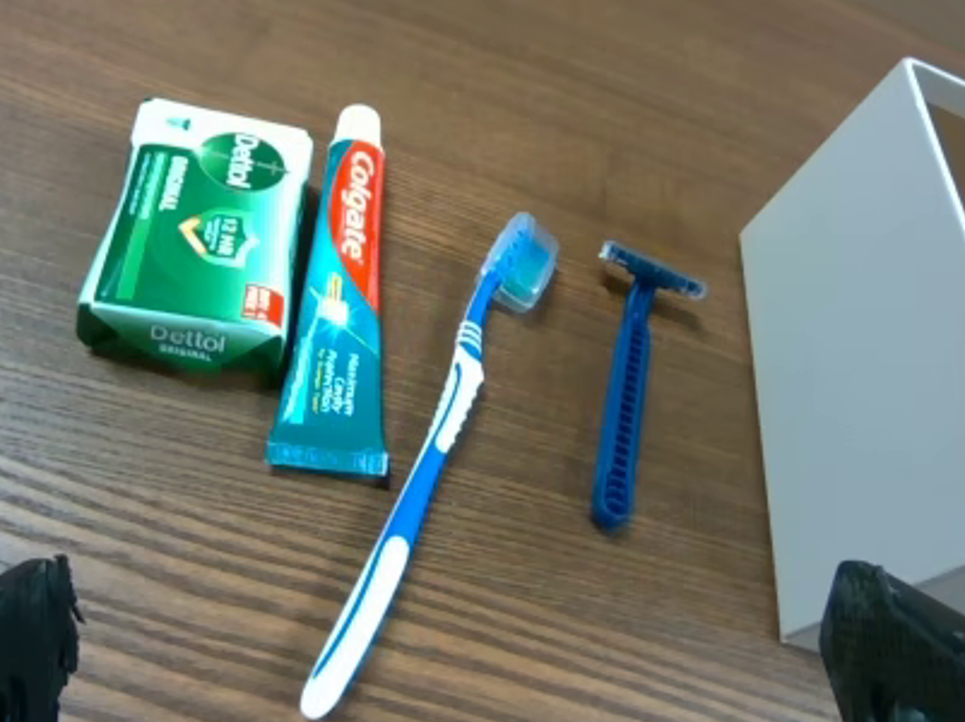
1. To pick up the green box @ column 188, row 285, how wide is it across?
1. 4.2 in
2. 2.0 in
2
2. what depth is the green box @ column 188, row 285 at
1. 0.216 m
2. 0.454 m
1
